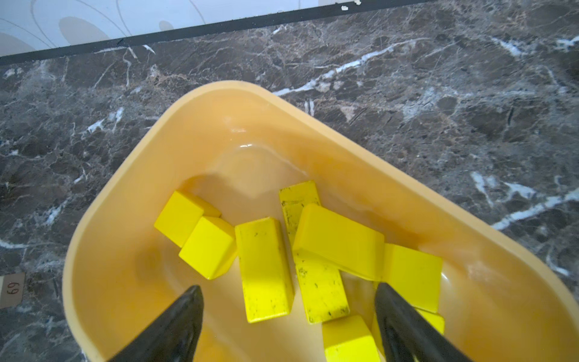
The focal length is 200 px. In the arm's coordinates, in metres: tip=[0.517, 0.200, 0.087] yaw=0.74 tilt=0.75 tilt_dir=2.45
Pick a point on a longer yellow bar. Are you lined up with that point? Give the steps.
Longer yellow bar: at (324, 299)
Where the gripper would land if lowered straight down: (298, 277)
Error right in the picture ≈ 0.017 m
Error up in the picture ≈ -0.013 m
Picture right, in the arm's axes = (cos(yaw), sin(yaw)) = (cos(0.74), sin(0.74)) = (0.738, 0.674)
Picture up, in the arm's axes = (-sin(yaw), cos(yaw)) = (-0.674, 0.738)
Move = error right × picture right + error up × picture up = 0.017 × (0.738, 0.674) + (-0.013) × (-0.674, 0.738) = (0.021, 0.002) m
New position = tip + move = (0.517, 0.200) + (0.021, 0.002) = (0.538, 0.202) m
Distance to move = √(0.021² + 0.002²) = 0.021 m
Lined up (within 0.02 m)? 0.021 ≥ 0.02, so no
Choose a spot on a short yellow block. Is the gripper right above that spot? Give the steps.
Short yellow block: at (332, 239)
Where the gripper would land if lowered straight down: (298, 277)
Error right in the picture ≈ 0.024 m
Error up in the picture ≈ 0.024 m
Picture right, in the arm's axes = (cos(yaw), sin(yaw)) = (cos(0.74), sin(0.74)) = (0.738, 0.674)
Picture up, in the arm's axes = (-sin(yaw), cos(yaw)) = (-0.674, 0.738)
Move = error right × picture right + error up × picture up = 0.024 × (0.738, 0.674) + 0.024 × (-0.674, 0.738) = (0.002, 0.034) m
New position = tip + move = (0.517, 0.200) + (0.002, 0.034) = (0.519, 0.234) m
Distance to move = √(0.002² + 0.034²) = 0.034 m
Lined up (within 0.02 m)? 0.034 ≥ 0.02, so no
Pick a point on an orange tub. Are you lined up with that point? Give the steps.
Orange tub: at (232, 145)
Where the gripper would land if lowered straight down: (298, 277)
Error right in the picture ≈ -0.057 m
Error up in the picture ≈ 0.097 m
Picture right, in the arm's axes = (cos(yaw), sin(yaw)) = (cos(0.74), sin(0.74)) = (0.738, 0.674)
Picture up, in the arm's axes = (-sin(yaw), cos(yaw)) = (-0.674, 0.738)
Move = error right × picture right + error up × picture up = -0.057 × (0.738, 0.674) + 0.097 × (-0.674, 0.738) = (-0.107, 0.033) m
New position = tip + move = (0.517, 0.200) + (-0.107, 0.033) = (0.410, 0.233) m
Distance to move = √((-0.107)² + 0.033²) = 0.112 m
Lined up (within 0.02 m)? 0.112 ≥ 0.02, so no
